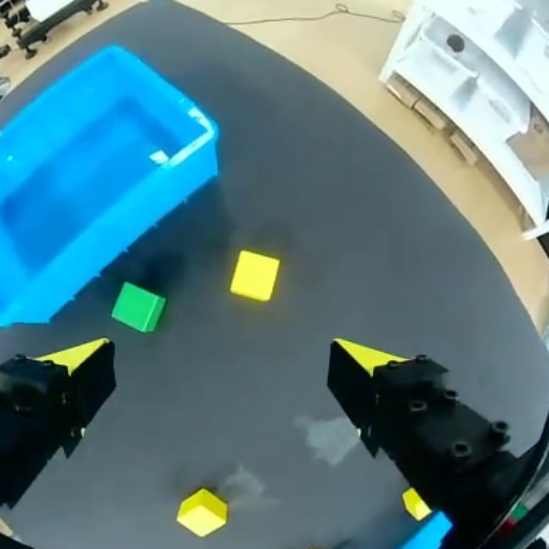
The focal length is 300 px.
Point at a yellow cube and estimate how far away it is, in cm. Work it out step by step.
Location: (256, 270)
Opposite edges: (249, 296), (261, 255)
Apparent size = √((261 − 249)² + (296 − 255)²) = 43 px
Actual size ≈ 3.1 cm
Depth = focal length × actual size ÷ apparent size = 300 × 3.1 ÷ 43 = 21.6 cm
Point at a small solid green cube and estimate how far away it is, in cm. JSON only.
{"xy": [139, 307], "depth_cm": 21.5}
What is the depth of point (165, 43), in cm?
32.6
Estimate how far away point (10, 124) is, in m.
0.215
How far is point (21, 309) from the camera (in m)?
0.178
